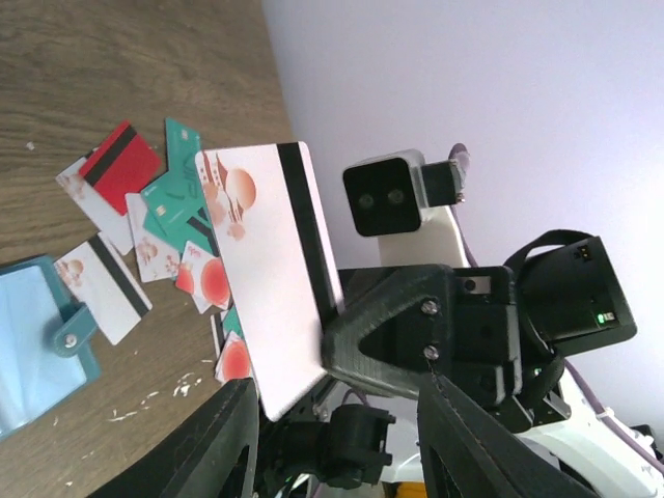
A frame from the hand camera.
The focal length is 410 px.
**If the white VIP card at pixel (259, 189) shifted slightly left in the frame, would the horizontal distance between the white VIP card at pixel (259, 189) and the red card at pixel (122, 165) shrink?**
yes

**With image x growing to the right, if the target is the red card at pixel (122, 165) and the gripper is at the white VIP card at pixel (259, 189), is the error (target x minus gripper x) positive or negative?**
negative

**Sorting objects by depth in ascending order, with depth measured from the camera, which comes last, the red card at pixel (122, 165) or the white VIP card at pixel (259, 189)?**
the red card

